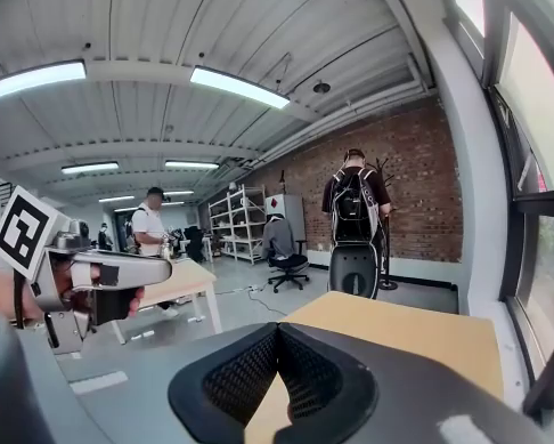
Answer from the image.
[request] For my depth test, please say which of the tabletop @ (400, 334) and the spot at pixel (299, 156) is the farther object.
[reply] It would be the spot at pixel (299, 156).
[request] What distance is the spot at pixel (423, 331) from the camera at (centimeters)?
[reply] That's 32.7 centimeters.
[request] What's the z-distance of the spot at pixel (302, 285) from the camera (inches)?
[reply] Estimated at 97.0 inches.
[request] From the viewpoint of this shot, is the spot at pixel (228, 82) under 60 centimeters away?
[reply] nope
